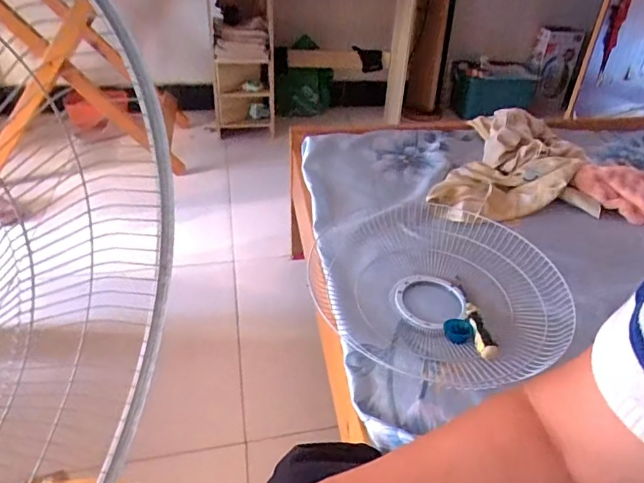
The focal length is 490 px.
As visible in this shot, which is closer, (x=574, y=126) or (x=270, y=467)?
(x=270, y=467)

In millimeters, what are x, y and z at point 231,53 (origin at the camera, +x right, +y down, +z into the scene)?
(-323, -675, 1793)

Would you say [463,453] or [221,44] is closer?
[463,453]

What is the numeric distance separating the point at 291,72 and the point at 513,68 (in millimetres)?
990

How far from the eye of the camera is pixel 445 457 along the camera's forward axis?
13.31 inches

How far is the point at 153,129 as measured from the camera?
35.7 cm

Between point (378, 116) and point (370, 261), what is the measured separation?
66.83 inches

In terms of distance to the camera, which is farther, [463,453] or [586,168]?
[586,168]

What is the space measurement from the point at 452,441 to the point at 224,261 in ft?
3.836

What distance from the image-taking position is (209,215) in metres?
1.741

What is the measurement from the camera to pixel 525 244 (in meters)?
0.877

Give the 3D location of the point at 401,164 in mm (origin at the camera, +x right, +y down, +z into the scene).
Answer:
(194, -189, 1195)

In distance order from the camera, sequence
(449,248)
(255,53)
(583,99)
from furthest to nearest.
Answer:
(583,99) → (255,53) → (449,248)

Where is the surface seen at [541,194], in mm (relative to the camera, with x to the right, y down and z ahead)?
(479, -102, 1047)

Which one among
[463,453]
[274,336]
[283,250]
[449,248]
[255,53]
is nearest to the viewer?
[463,453]

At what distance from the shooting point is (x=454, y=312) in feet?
2.654

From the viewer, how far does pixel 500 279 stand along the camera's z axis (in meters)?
0.861

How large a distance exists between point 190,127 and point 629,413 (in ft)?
6.404

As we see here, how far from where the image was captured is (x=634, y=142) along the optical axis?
4.363 ft

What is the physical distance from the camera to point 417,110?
2.497m

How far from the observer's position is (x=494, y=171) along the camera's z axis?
1157 mm

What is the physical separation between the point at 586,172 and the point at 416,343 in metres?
0.617

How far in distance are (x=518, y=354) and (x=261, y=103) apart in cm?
156.0
